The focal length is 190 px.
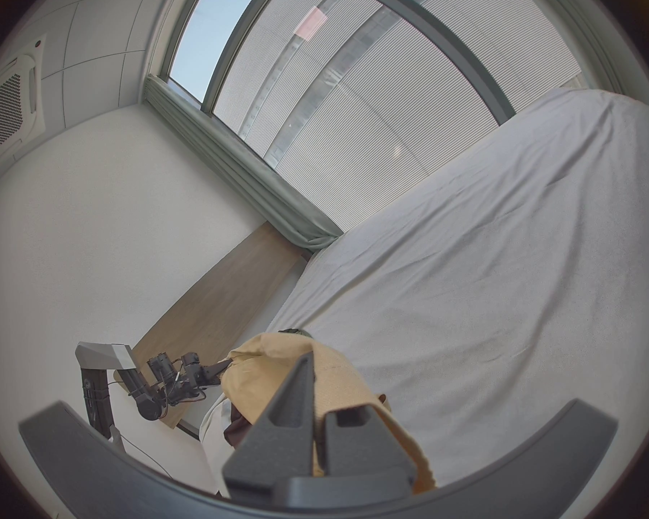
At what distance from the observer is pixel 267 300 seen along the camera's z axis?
1202 mm

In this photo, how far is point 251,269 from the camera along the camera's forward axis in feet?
3.892

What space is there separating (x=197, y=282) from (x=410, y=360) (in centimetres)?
109.6

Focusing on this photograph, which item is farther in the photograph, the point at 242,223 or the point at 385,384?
the point at 242,223

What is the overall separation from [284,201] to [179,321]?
1.023 metres

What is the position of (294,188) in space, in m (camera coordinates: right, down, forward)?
(-0.225, -0.545, 1.369)

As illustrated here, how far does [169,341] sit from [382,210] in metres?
1.368

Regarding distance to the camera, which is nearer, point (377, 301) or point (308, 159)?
point (377, 301)

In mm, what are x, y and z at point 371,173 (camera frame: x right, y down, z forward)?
(309, -554, 1131)

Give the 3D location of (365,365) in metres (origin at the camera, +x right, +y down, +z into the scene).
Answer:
(0.087, 0.221, 0.358)

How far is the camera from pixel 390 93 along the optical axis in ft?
2.642

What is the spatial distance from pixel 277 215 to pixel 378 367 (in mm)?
1240

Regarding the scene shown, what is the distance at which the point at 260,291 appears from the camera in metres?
1.159

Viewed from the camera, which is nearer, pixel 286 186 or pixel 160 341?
pixel 160 341

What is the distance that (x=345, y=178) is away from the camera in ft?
3.972

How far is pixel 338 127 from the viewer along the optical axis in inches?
40.28

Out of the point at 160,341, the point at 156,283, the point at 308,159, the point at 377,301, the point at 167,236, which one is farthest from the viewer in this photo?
the point at 308,159

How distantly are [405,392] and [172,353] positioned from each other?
101.7 centimetres

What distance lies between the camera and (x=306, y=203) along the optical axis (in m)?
1.329

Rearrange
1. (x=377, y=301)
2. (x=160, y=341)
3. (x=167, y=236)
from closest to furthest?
(x=377, y=301) < (x=160, y=341) < (x=167, y=236)

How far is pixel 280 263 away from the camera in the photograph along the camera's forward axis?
4.422 ft

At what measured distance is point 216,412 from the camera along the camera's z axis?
0.602m

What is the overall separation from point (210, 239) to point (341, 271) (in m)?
0.917
